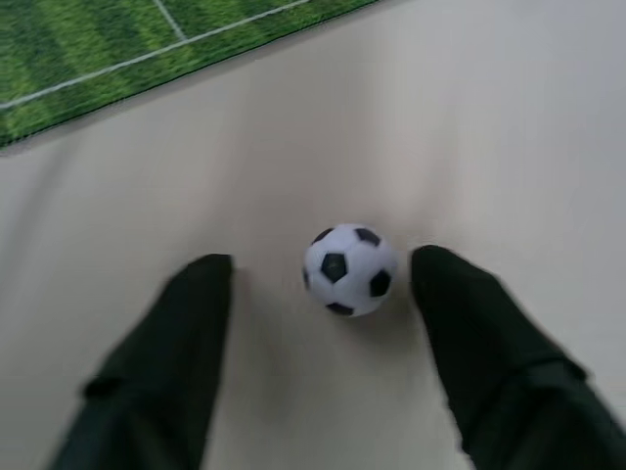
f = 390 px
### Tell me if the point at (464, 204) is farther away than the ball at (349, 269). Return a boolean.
True

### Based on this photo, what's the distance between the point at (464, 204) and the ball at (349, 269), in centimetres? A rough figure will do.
6 centimetres.

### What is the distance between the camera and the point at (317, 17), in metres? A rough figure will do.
0.15 metres.

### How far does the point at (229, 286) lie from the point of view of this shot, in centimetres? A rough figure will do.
10 centimetres.

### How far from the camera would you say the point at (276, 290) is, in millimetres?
110 millimetres.

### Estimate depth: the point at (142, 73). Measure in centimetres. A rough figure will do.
13 centimetres.

